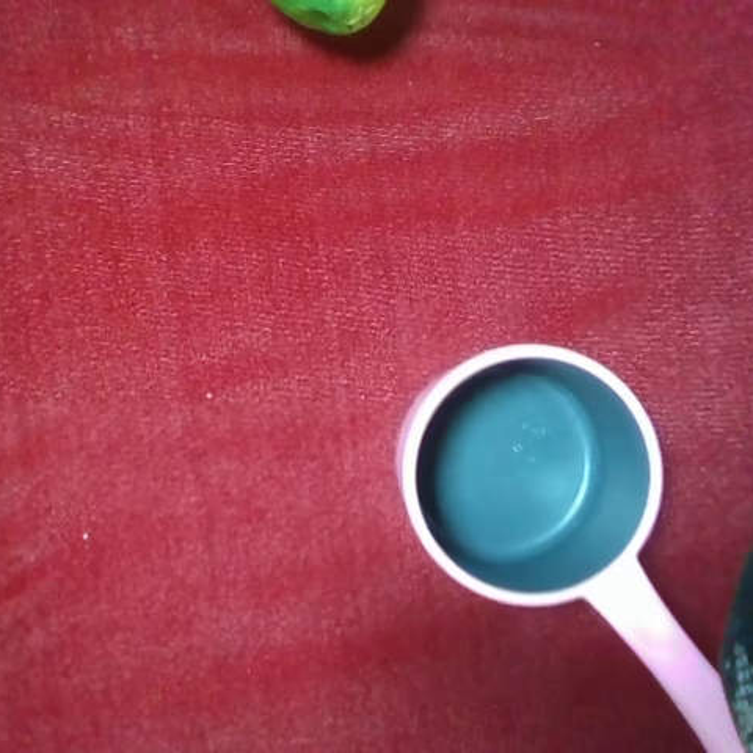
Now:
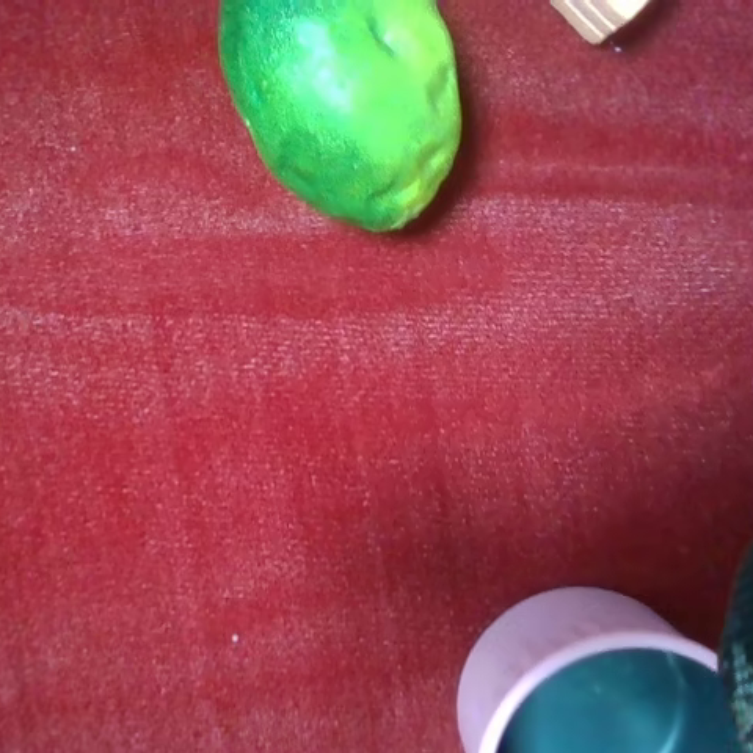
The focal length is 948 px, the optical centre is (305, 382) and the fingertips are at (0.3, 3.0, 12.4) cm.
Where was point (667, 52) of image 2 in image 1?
out of view
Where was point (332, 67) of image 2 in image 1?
out of view
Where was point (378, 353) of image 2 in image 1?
[338, 157]
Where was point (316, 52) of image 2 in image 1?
out of view
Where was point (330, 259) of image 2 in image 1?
[300, 76]
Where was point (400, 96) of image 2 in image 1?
out of view
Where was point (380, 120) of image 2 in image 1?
out of view
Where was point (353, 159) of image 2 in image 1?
out of view
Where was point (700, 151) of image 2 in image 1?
[604, 3]
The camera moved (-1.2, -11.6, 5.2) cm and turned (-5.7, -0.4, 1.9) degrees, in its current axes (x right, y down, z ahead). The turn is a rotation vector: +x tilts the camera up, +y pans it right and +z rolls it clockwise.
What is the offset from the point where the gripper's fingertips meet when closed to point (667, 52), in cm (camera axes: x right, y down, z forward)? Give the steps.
In image 1: out of view, so can't triangulate
Depth by eye ≈ 30.6 cm
Right of the camera ≈ 11.5 cm
Down from the camera ≈ -10.5 cm
Offset = (right, down, depth) - fingertips = (11.5, -10.5, 30.6) - (0.3, 3.0, 12.4) = (11.2, -13.5, 18.2) cm
If I closed now, would that point be between the fingertips? no
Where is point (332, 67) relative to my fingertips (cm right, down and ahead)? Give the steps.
In image 1: out of view, so can't triangulate
Depth by eye ≈ 24.4 cm
Right of the camera = (x - centre x) · depth / focal length = (332 - 305) · 24.4 / 948 = 0.7 cm
Down from the camera = (y - centre y) · depth / focal length = (67 - 382) · 24.4 / 948 = -8.1 cm
Offset = (right, down, depth) - fingertips = (0.7, -8.1, 24.4) - (0.3, 3.0, 12.4) = (0.4, -11.1, 12.0) cm
If I closed now, would that point be between the fingertips? no
